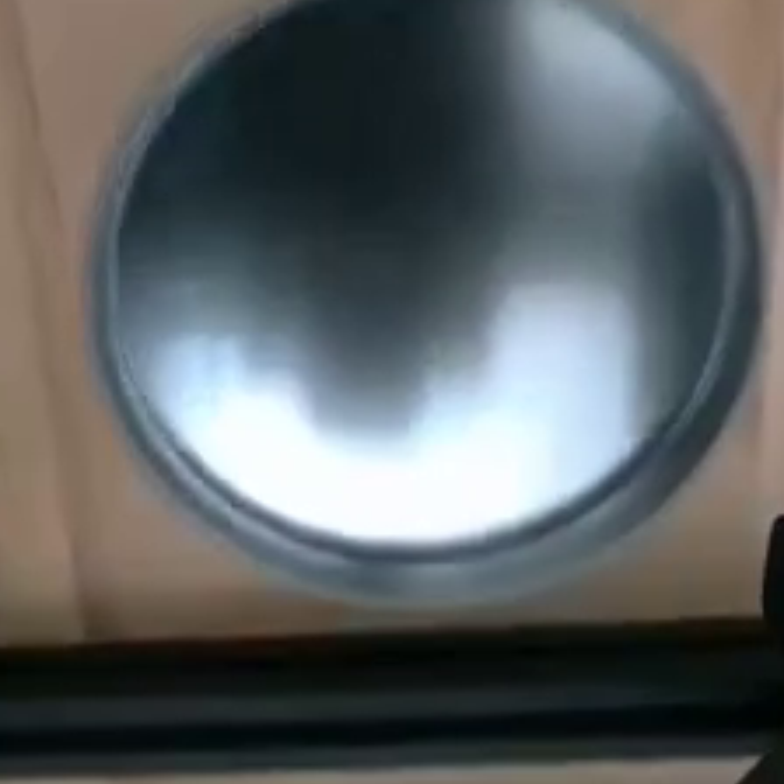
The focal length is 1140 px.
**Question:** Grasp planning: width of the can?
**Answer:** About 4.6 inches

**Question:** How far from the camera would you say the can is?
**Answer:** About 7.9 inches

